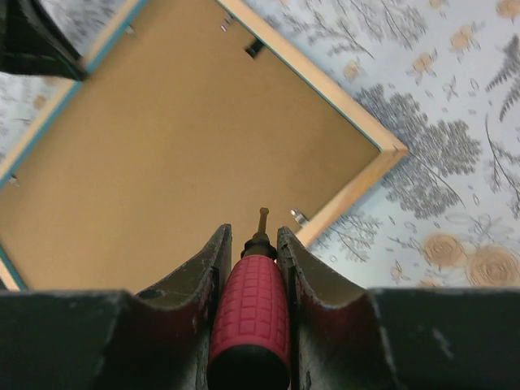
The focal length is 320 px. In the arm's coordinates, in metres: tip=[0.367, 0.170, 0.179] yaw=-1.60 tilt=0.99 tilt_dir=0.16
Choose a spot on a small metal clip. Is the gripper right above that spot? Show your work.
Small metal clip: pixel (301, 218)
Where the gripper would land: (254, 233)
Gap right in the image ≈ 0.000 m
Gap up in the image ≈ 0.007 m
Image right, in the arm's axes = (cos(yaw), sin(yaw)) = (cos(-1.60), sin(-1.60)) = (-0.029, -1.000)
Image up, in the arm's axes = (-sin(yaw), cos(yaw)) = (1.000, -0.029)
Move = gap right × image right + gap up × image up = 0.000 × (-0.029, -1.000) + 0.007 × (1.000, -0.029) = (0.007, 0.000) m
Goal = tip + move = (0.367, 0.170) + (0.007, 0.000) = (0.374, 0.170) m
Distance to move = √(0.007² + 0.000²) = 0.007 m
Lined up (within 0.02 m)? 0.007 < 0.02, so yes
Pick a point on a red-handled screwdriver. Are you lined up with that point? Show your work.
Red-handled screwdriver: pixel (249, 336)
Where the gripper would land: (254, 233)
Gap right in the image ≈ 0.016 m
Gap up in the image ≈ -0.025 m
Image right, in the arm's axes = (cos(yaw), sin(yaw)) = (cos(-1.60), sin(-1.60)) = (-0.029, -1.000)
Image up, in the arm's axes = (-sin(yaw), cos(yaw)) = (1.000, -0.029)
Move = gap right × image right + gap up × image up = 0.016 × (-0.029, -1.000) + (-0.025) × (1.000, -0.029) = (-0.025, -0.015) m
Goal = tip + move = (0.367, 0.170) + (-0.025, -0.015) = (0.342, 0.155) m
Distance to move = √((-0.025)² + (-0.015)²) = 0.029 m
Lined up (within 0.02 m)? 0.029 ≥ 0.02, so no
